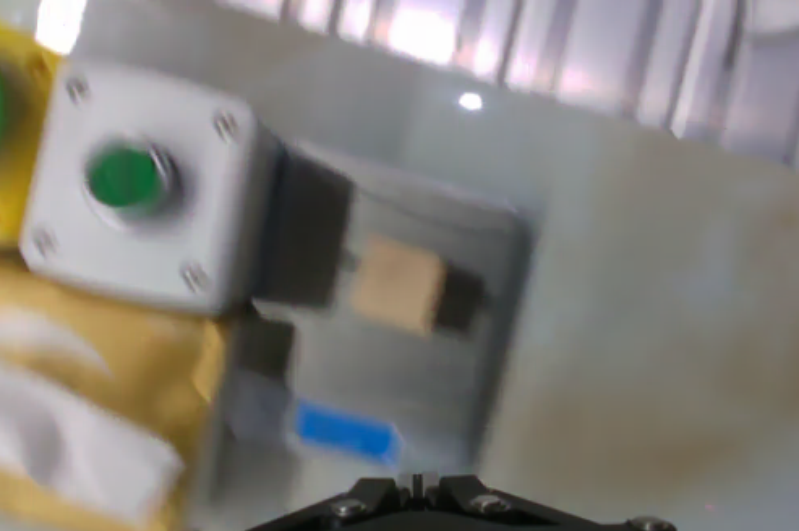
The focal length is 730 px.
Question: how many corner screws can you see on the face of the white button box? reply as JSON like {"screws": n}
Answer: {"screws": 4}

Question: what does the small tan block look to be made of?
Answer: Wood, by the look of it

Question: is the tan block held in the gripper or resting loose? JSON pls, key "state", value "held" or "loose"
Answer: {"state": "loose"}

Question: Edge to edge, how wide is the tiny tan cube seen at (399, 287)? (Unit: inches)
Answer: 1.4

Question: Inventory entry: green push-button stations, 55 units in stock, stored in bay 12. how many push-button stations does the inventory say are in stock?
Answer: The inventory lists 55 units in stock.

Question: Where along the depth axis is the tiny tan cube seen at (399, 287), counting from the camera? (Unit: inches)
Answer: 11.1

